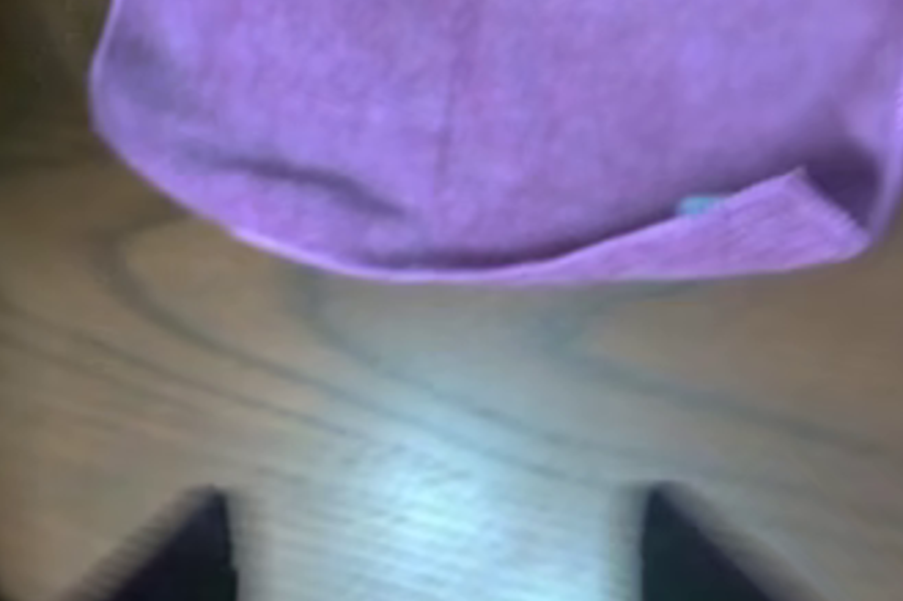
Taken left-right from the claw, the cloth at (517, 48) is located 2.9 centimeters right.
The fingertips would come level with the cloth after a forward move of 22.5 centimeters.
